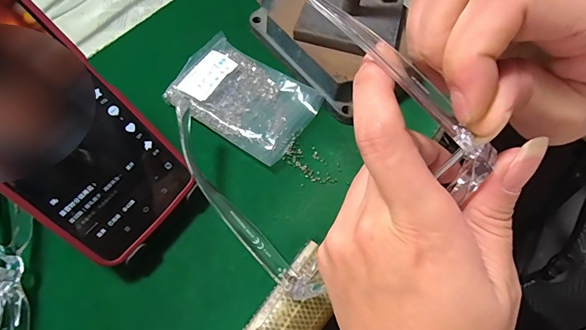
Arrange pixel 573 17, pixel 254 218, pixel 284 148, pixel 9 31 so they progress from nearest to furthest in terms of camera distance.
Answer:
pixel 573 17 → pixel 9 31 → pixel 254 218 → pixel 284 148

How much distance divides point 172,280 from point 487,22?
22.2cm

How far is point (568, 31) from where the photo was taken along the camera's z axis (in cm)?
11.9

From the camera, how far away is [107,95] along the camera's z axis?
0.727ft

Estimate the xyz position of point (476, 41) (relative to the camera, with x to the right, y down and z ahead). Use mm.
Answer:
(58, -39, 117)

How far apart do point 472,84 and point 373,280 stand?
7.9cm

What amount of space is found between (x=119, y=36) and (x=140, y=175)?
17.4 centimetres

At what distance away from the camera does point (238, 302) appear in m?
0.235

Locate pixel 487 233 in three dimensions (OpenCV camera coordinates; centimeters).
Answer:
(7.2, 2.5, 13.7)

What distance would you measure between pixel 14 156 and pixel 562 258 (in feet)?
2.655

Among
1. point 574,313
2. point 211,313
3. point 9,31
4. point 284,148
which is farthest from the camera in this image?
point 574,313

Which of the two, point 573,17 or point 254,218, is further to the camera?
point 254,218

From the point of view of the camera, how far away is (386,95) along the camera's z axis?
0.134 metres

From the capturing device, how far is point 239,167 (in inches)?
11.01

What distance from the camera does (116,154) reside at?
0.224m

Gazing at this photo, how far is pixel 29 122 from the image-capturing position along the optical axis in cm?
20.0

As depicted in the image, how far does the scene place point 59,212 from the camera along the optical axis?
0.206 metres

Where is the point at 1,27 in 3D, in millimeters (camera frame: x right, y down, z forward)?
(-151, -71, 192)

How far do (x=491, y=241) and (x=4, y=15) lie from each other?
0.833 ft

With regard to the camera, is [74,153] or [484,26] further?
[74,153]

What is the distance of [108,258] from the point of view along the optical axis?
8.63 inches

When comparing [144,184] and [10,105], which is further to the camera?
[144,184]

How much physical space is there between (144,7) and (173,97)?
12.8cm
